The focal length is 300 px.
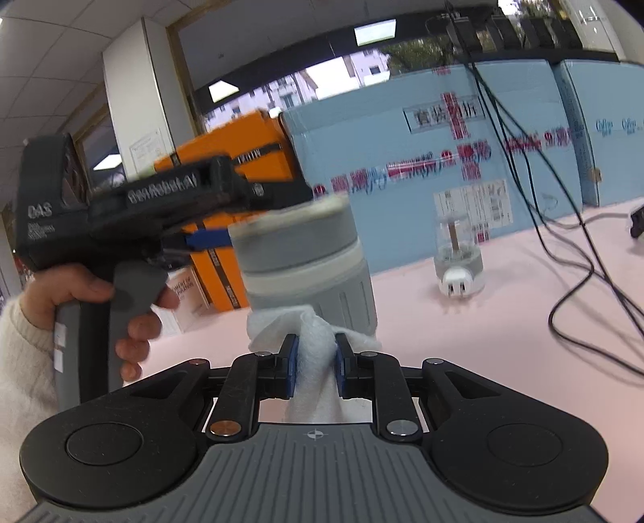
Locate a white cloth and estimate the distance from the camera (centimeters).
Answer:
(312, 322), 12.3 centimeters

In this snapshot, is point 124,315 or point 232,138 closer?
point 124,315

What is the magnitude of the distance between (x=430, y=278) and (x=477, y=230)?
13.4cm

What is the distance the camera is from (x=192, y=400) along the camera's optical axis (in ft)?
0.23

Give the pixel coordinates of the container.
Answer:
[308,266]

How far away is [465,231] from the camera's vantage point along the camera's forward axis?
0.31m

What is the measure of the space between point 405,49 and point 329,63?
3.399 feet

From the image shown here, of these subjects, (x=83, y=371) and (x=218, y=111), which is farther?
(x=218, y=111)

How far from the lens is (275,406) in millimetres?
244

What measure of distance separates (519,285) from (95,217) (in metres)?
0.38

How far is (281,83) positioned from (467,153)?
380.8 cm

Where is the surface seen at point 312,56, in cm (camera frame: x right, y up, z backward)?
(-0.1, 275.3, -319.3)

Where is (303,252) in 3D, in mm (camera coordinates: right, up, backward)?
(-5, 8, -159)

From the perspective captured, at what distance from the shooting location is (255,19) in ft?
7.40

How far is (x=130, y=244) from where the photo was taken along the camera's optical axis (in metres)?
0.16

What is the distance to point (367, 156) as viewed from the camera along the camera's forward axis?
1.376 ft

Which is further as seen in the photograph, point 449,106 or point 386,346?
point 449,106

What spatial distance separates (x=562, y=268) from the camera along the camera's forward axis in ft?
0.88

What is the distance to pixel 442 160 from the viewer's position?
15.91 inches
